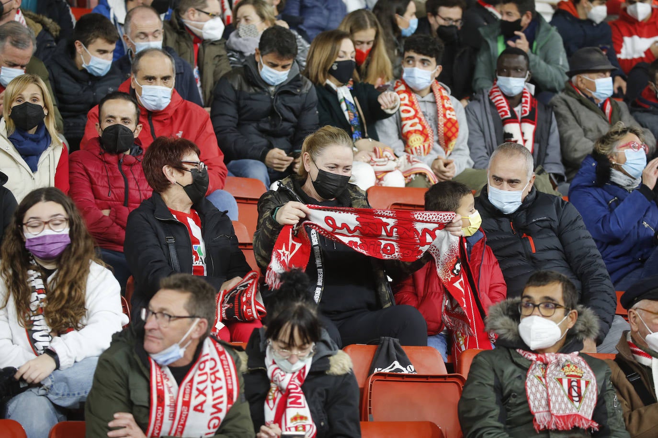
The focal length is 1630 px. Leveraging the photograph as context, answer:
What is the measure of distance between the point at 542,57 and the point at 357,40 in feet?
10.4

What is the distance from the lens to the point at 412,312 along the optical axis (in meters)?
8.44

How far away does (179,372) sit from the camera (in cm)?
636

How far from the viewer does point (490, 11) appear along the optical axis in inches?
692

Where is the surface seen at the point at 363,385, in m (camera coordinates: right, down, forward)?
(0.17, 0.81, 7.96)

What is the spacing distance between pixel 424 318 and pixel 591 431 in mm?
1923

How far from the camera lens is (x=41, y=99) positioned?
10.1 meters

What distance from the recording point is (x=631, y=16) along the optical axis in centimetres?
1956

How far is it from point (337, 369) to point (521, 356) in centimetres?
97

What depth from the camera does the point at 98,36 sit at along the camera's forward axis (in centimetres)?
1257

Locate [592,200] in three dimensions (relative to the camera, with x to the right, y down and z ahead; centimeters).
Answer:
(192, -14, 1187)

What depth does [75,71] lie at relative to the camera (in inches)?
501

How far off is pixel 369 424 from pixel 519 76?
8118 millimetres

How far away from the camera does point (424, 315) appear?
30.4ft

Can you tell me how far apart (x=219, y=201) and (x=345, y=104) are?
297 cm

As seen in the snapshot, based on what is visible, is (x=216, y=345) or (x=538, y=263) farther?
(x=538, y=263)

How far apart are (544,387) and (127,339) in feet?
5.97

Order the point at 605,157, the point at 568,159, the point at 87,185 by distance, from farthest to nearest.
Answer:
the point at 568,159 > the point at 605,157 > the point at 87,185

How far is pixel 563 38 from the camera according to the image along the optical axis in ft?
62.4

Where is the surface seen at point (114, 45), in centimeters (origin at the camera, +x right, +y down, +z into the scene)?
(-169, -137, 1284)

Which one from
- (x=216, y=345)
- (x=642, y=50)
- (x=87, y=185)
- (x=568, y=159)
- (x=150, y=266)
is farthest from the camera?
(x=642, y=50)

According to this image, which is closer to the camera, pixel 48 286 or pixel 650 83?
pixel 48 286

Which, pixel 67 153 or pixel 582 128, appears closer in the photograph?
pixel 67 153
